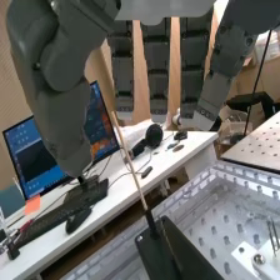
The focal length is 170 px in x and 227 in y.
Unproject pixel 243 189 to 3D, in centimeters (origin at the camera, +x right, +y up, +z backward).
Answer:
(17.8, -6.6, -29.8)

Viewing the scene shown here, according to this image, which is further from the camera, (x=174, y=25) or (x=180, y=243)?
(x=174, y=25)

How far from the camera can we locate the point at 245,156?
376 mm

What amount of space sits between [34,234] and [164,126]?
0.86 meters

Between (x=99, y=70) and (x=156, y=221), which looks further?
(x=99, y=70)

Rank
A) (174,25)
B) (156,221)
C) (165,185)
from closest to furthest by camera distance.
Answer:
1. (156,221)
2. (165,185)
3. (174,25)

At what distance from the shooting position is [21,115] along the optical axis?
92.52 inches

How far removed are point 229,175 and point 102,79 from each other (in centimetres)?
255.2

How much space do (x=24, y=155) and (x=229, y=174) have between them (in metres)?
0.99

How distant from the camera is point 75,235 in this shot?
0.59 m

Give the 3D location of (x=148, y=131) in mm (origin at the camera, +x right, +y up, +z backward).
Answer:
(37, 33, -1009)

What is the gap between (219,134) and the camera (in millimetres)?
2164

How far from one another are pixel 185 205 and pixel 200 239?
84 millimetres

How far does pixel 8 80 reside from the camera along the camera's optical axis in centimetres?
230.3

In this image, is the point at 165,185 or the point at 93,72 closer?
the point at 165,185

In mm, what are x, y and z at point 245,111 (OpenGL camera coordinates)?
(1358, 271, -2226)

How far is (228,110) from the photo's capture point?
8.461 ft

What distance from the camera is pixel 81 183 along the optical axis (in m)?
1.02

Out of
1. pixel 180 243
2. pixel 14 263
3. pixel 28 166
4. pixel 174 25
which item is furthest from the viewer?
pixel 174 25

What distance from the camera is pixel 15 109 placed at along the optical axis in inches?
91.72

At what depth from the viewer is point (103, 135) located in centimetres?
96.9

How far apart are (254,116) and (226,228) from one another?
2368 millimetres

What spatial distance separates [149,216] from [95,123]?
29.78 inches
